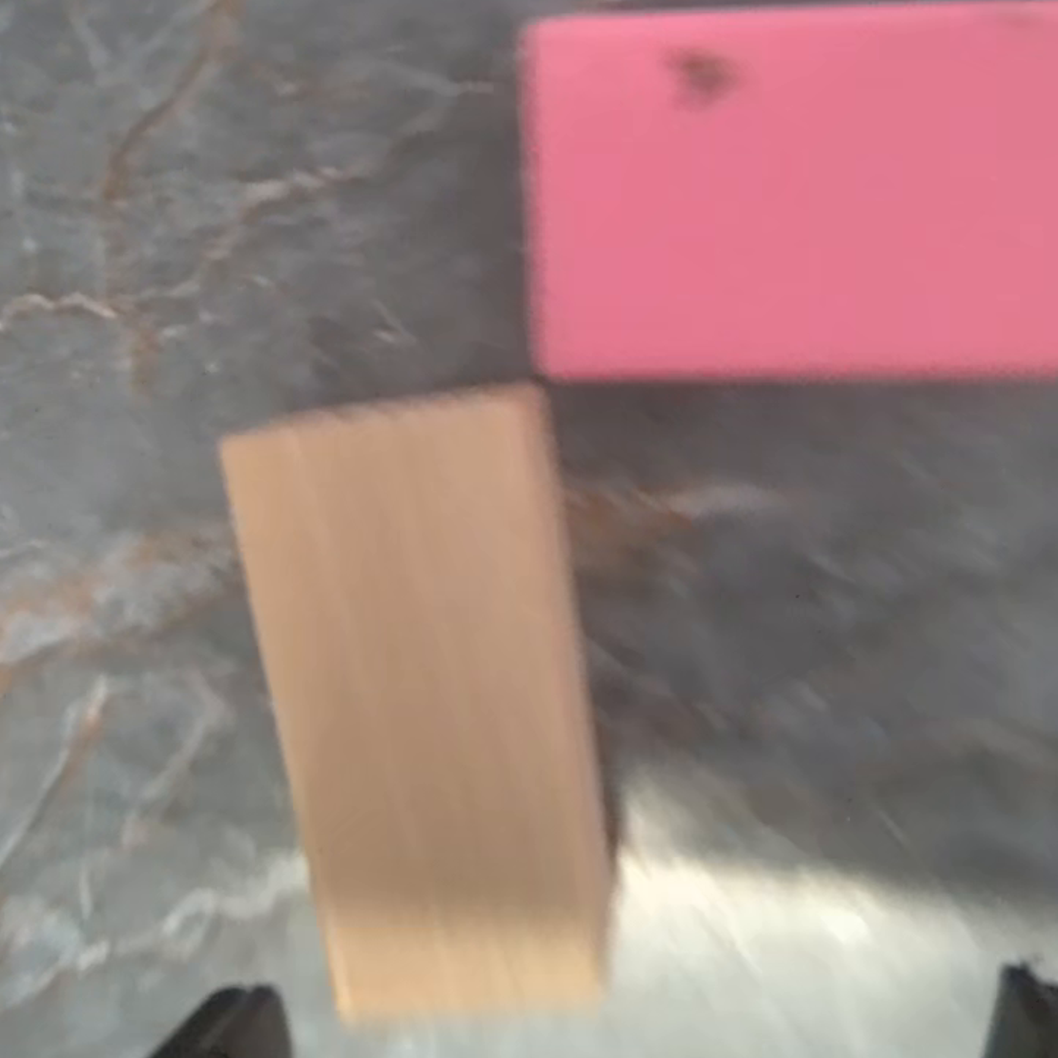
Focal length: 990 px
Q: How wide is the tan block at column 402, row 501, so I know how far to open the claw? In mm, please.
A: 31 mm.
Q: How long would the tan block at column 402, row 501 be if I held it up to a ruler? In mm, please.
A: 60 mm.
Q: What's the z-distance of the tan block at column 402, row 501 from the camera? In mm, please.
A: 93 mm.
